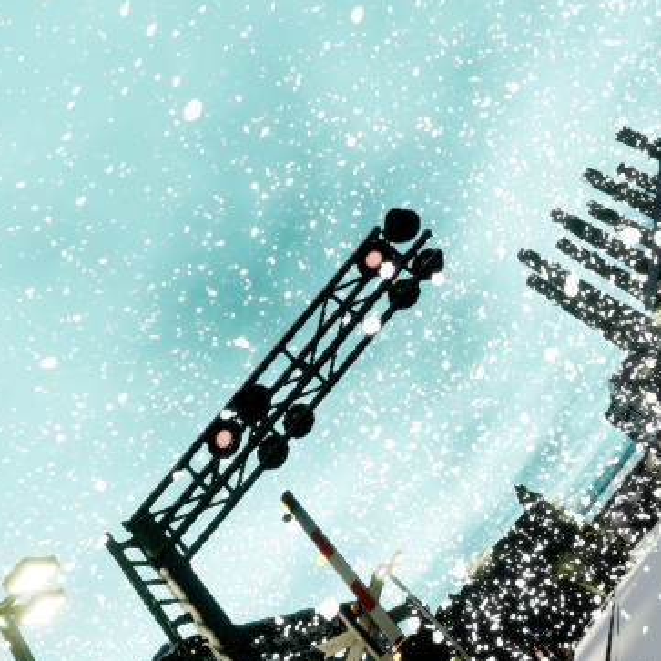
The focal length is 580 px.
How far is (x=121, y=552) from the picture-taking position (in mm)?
11333

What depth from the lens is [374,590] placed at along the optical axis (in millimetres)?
10843

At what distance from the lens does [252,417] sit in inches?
416

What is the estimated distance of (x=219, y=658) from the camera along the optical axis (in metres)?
10.6

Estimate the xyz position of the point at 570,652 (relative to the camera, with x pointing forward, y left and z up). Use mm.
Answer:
(39137, -17316, -23088)

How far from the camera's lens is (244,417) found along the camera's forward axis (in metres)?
10.6

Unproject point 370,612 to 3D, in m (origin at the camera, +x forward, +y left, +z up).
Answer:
(10.62, -0.82, -5.17)

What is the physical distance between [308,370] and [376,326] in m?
6.16

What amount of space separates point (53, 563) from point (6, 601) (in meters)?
0.99

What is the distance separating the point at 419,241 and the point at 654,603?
20.6 m

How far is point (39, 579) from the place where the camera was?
12279mm

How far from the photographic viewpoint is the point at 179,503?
11114 millimetres

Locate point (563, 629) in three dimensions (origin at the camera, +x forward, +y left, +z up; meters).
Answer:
(57.06, -24.44, -31.11)

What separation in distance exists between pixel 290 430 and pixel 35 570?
5463 mm

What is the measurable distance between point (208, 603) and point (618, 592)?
176ft

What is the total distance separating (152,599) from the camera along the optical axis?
10.7 metres

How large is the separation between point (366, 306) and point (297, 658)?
1278 inches

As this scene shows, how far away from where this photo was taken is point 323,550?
450 inches
